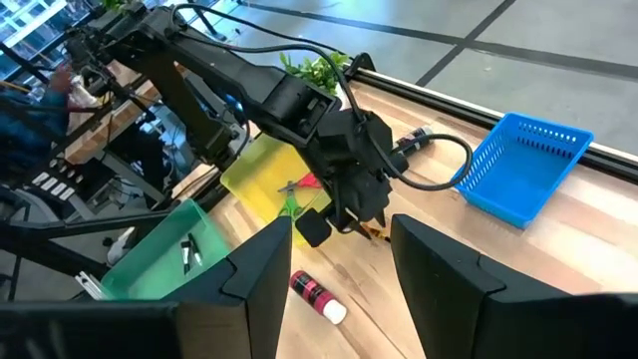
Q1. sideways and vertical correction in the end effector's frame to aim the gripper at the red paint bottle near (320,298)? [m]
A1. 0.01 to the left, 0.28 down

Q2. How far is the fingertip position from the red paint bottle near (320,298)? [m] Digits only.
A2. 0.40

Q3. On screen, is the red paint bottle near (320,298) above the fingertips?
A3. no

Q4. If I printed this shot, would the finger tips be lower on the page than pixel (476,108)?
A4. yes

